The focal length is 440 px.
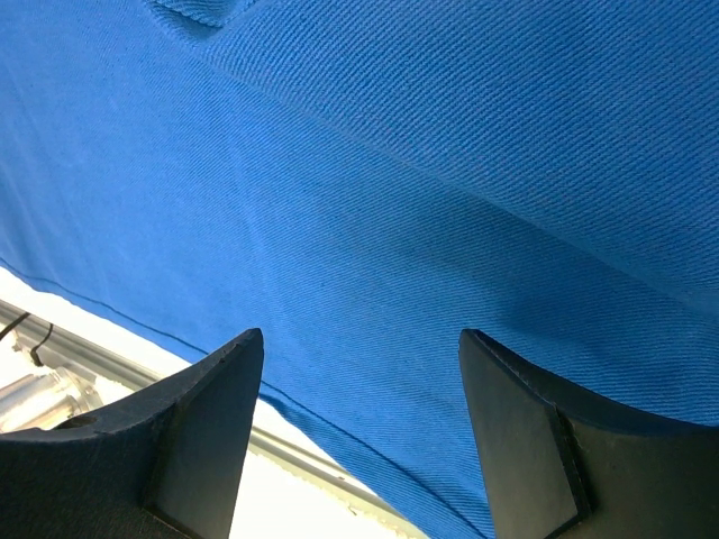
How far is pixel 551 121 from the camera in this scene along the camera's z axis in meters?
0.11

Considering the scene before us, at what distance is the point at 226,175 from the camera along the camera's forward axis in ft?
0.67

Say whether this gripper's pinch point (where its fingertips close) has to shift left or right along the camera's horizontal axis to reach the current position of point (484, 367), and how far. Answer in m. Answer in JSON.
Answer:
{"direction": "right", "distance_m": 0.034}

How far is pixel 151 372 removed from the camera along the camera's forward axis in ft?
1.23

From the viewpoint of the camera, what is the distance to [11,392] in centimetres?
46.1

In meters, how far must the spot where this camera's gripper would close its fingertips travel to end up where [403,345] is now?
0.04

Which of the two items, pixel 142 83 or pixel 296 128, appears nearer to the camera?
pixel 296 128

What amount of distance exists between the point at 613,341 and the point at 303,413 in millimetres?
165

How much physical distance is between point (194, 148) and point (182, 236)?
0.06 meters

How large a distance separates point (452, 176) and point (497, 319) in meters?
0.06

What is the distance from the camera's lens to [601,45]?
3.93 inches

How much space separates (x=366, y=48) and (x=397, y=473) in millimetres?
189

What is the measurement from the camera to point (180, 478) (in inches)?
3.24

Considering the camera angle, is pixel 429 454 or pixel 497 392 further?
pixel 429 454

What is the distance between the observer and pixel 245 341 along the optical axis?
13.0 cm

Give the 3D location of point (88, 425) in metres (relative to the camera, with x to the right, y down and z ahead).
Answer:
(-0.045, 0.025, 0.071)

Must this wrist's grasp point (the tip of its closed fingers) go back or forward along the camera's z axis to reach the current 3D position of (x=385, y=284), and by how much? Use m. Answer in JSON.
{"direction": "forward", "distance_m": 0.030}

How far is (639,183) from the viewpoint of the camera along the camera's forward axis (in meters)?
0.10

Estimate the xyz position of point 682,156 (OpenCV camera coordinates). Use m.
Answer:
(0.072, -0.026, 0.099)

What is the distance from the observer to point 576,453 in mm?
68

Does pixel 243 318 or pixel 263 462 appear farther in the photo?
pixel 263 462

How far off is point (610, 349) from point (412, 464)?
11.5 centimetres

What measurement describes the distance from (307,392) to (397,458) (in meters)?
0.06

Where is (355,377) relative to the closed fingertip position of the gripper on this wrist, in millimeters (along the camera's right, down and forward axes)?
(-2, 27, 63)

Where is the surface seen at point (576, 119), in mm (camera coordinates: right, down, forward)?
(52, -37, 107)

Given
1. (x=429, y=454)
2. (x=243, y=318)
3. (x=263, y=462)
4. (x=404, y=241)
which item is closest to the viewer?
(x=404, y=241)

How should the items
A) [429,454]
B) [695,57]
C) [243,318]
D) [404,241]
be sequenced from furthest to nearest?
[243,318] > [429,454] > [404,241] > [695,57]
